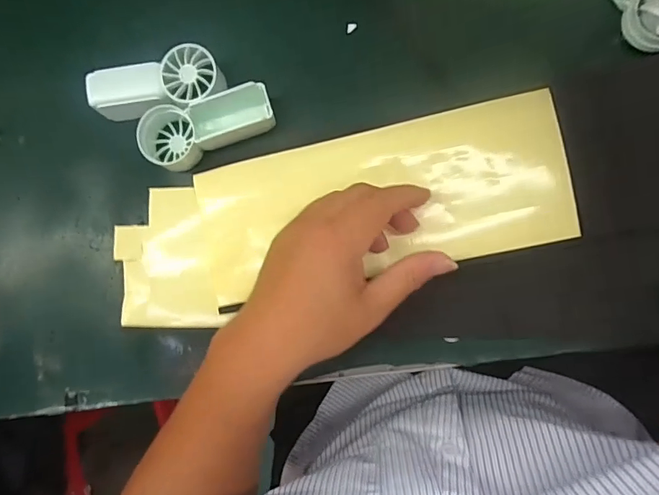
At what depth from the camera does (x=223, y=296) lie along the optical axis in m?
0.333

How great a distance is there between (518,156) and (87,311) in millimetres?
330

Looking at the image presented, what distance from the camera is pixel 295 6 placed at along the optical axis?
1.556ft

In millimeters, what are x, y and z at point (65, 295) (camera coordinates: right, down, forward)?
(-208, 38, 342)

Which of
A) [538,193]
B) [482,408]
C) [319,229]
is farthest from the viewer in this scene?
[482,408]

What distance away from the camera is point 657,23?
32.0cm

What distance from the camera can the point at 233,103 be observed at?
311 mm

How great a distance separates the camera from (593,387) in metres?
0.481

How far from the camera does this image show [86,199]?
1.118 feet

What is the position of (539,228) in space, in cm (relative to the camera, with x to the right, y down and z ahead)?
(13.8, -1.1, 33.2)

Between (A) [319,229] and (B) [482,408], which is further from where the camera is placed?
(B) [482,408]

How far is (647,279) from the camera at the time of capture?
1.113 ft

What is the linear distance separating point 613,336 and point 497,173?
141mm

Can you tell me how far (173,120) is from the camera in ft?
1.113

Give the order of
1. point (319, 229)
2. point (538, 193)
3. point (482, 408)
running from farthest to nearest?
point (482, 408)
point (538, 193)
point (319, 229)

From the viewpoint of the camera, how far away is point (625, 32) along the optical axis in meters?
0.333

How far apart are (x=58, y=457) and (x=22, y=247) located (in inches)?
13.88

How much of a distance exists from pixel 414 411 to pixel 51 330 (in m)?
0.290

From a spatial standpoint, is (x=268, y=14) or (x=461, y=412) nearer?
(x=461, y=412)

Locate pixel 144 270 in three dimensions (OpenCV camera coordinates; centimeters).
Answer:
(-13.8, 1.8, 32.9)

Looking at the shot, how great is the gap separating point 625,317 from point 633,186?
89mm

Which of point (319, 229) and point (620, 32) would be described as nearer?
point (319, 229)

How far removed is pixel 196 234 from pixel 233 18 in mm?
247
